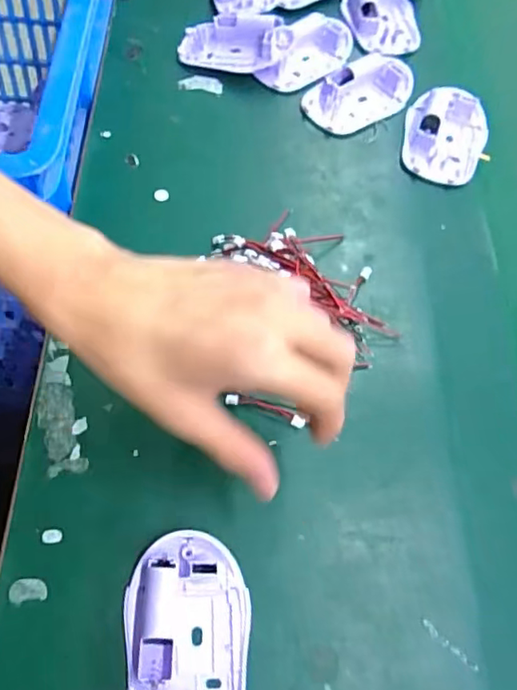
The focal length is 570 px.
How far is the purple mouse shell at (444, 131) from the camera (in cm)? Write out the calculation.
Opposite edges: (444, 86), (444, 186)
True size: about 7.8 cm
Size in pixels = 186 - 86 = 100 px
Depth = focal length * true size / size in pixels = 570 * 7.8 / 100 = 44.5 cm
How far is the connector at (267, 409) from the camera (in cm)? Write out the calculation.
Opposite edges: (223, 395), (307, 422)
True size: about 5.3 cm
Size in pixels = sqrt((307 - 223)^2 + (422 - 395)^2) = 88 px
Depth = focal length * true size / size in pixels = 570 * 5.3 / 88 = 34.3 cm
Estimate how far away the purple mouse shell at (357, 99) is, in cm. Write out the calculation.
Opposite edges: (308, 119), (408, 66)
True size: about 9.3 cm
Size in pixels = sqrt((408 - 308)^2 + (119 - 66)^2) = 113 px
Depth = focal length * true size / size in pixels = 570 * 9.3 / 113 = 46.9 cm
